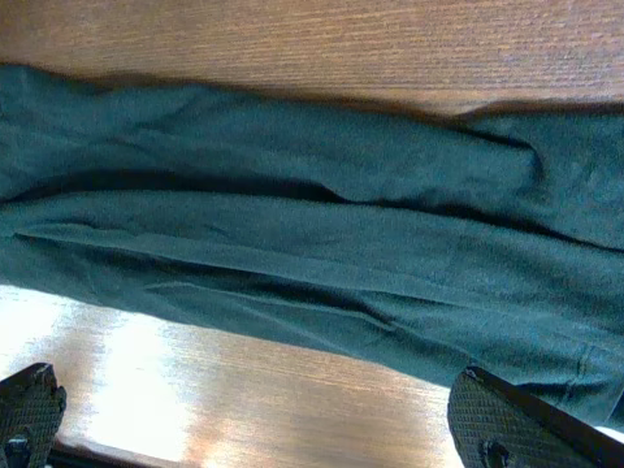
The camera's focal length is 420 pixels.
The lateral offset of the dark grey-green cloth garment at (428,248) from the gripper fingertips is 0.101 meters to the right.
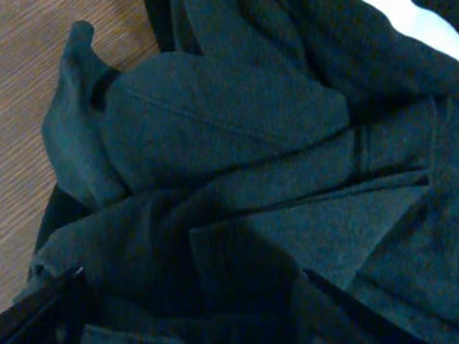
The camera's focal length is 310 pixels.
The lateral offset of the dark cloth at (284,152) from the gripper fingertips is 0.033 meters to the right.
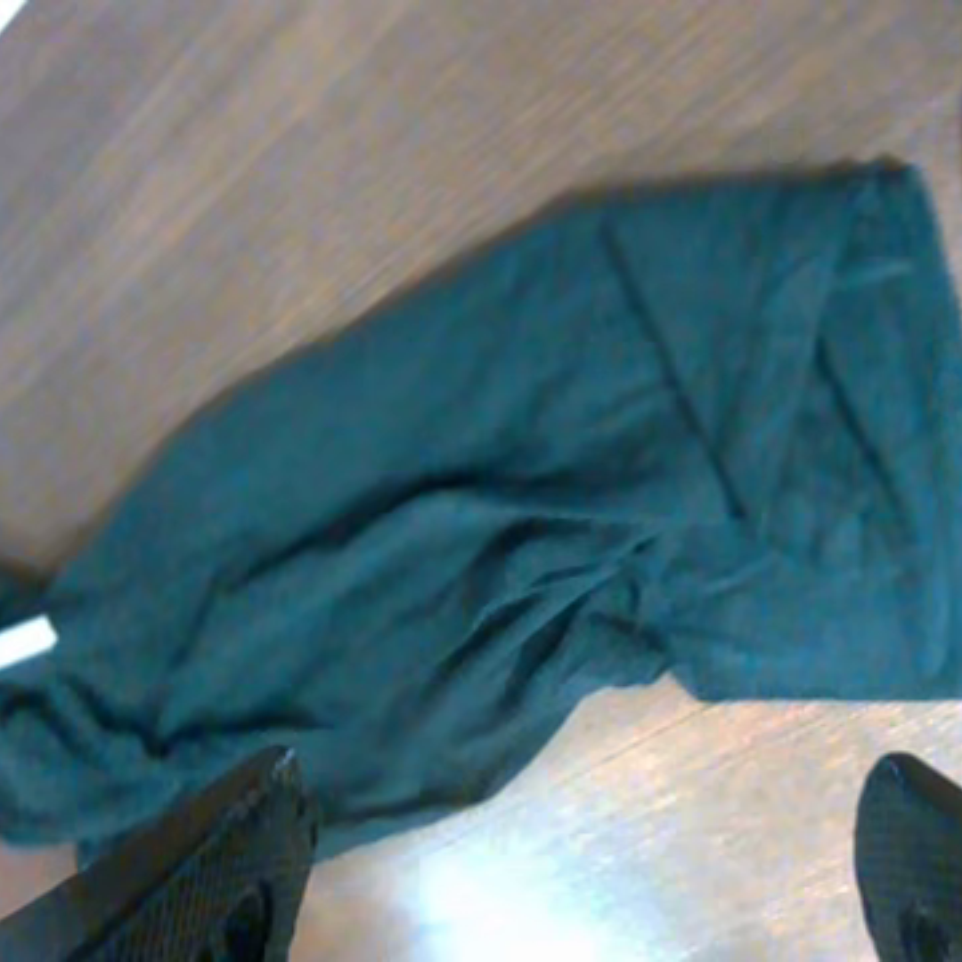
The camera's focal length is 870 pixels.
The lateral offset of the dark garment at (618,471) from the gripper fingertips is 0.014 meters to the right.
